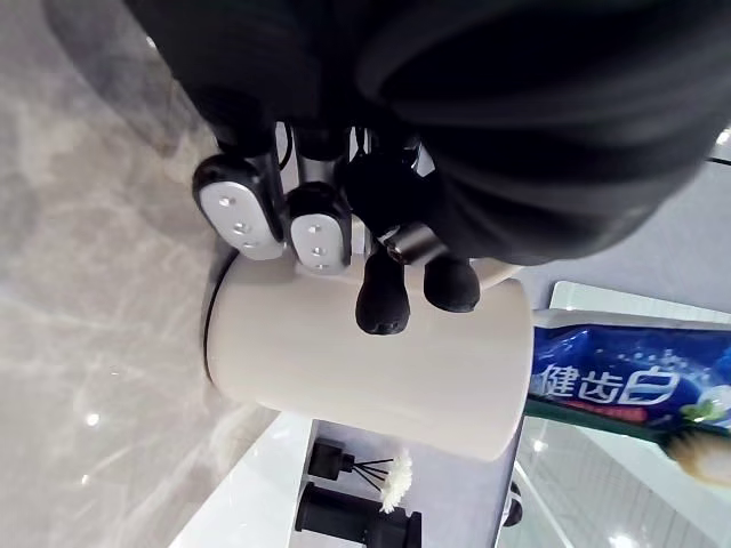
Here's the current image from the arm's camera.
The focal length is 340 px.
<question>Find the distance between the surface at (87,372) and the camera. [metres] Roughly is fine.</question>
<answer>Roughly 0.07m.</answer>
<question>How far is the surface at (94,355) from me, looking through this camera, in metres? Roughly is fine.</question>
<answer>Roughly 0.07m.</answer>
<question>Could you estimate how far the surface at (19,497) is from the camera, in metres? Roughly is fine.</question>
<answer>Roughly 0.06m.</answer>
